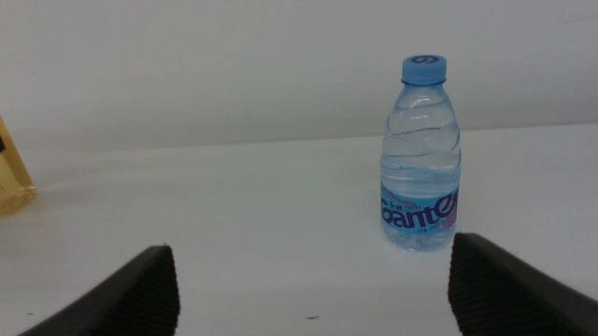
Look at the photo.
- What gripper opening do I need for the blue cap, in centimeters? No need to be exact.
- ~3 centimetres
